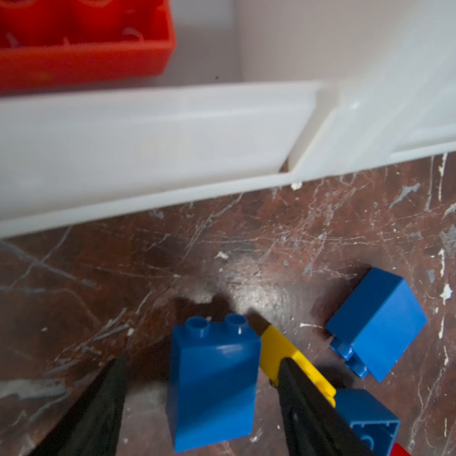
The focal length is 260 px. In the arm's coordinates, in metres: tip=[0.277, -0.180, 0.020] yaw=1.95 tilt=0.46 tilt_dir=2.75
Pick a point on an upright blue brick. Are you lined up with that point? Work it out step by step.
Upright blue brick: at (214, 379)
Going straight down, the gripper lands at: (201, 371)
Gap right in the picture ~ 0.003 m
Gap up in the picture ~ 0.000 m
Picture right, in the arm's axes = (cos(yaw), sin(yaw)) = (cos(1.95), sin(1.95)) = (-0.370, 0.929)
Picture up, in the arm's axes = (-sin(yaw), cos(yaw)) = (-0.929, -0.370)
Move = gap right * picture right + gap up * picture up = 0.003 * (-0.370, 0.929) + 0.000 * (-0.929, -0.370) = (-0.001, 0.003) m
Goal = tip + move = (0.277, -0.180) + (-0.001, 0.003) = (0.276, -0.177) m
Length of the move = sqrt((-0.001)**2 + 0.003**2) = 0.003 m
Lined up (within 0.02 m)? 0.003 < 0.02, so yes
